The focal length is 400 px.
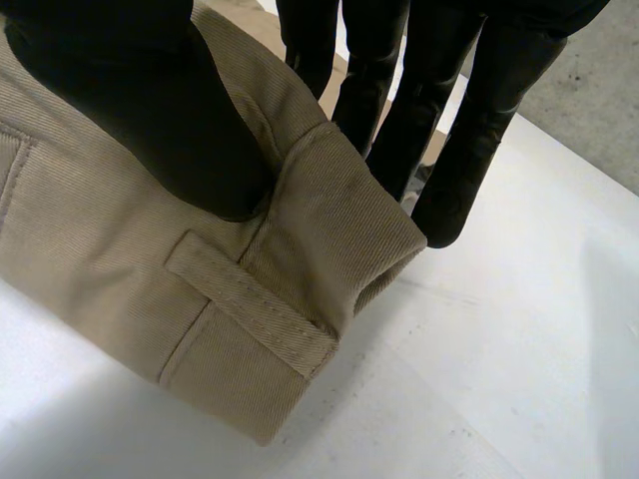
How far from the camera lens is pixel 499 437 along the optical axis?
17.1cm

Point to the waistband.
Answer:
(339, 191)

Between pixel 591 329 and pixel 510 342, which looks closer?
pixel 510 342

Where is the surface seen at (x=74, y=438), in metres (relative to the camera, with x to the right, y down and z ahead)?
(-0.070, 0.059, 0.113)

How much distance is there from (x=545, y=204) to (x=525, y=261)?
123 millimetres

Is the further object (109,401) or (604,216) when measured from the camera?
(604,216)

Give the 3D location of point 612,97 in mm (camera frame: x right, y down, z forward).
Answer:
(397, -186, 521)

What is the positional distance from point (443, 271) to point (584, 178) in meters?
0.378

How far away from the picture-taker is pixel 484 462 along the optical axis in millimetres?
159

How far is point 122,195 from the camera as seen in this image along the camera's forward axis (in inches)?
4.58

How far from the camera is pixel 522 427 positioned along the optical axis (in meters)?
0.179

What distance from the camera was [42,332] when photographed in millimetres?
128

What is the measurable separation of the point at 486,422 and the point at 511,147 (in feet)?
1.224

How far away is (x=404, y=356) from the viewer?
7.13 inches

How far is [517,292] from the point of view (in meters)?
0.251

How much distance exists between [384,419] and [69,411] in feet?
0.362

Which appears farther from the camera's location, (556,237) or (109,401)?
(556,237)

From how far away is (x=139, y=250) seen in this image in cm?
11.7
